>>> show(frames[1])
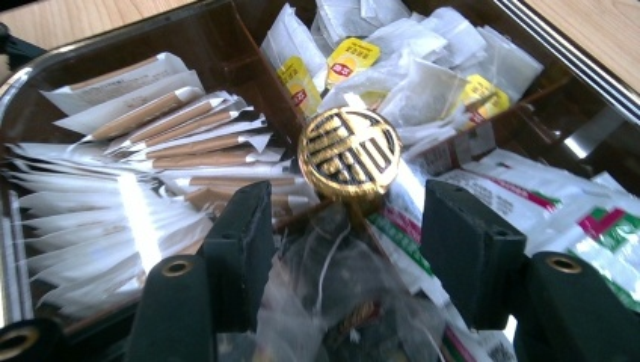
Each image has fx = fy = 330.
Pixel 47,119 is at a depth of 6.3 inches.
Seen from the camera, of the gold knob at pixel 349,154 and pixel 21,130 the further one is pixel 21,130.
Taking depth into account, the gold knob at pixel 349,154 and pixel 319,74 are 2.9 inches apart.
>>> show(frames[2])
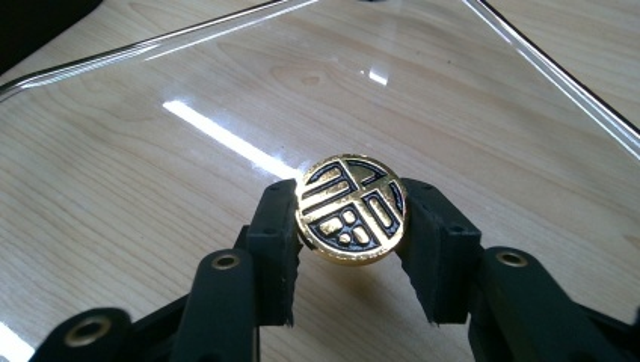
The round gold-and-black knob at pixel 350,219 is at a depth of 3.4 inches.
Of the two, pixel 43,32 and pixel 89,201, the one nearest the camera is pixel 89,201.
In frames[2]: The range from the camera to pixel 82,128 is 6.5 inches.
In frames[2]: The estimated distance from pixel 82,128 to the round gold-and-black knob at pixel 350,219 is 6.1 inches.
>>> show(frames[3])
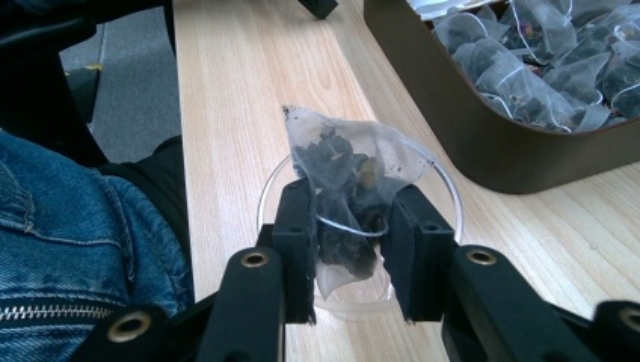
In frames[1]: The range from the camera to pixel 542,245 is 4.8 inches.
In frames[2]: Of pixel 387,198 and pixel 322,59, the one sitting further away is pixel 322,59.
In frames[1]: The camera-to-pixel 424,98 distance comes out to 6.1 inches.
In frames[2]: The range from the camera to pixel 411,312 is 4.8 inches.
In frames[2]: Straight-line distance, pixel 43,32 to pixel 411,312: 9.7 inches.
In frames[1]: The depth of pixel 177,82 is 6.5 inches.
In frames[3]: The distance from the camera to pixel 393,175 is 3.7 inches.
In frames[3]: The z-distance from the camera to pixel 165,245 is 11.0 inches.
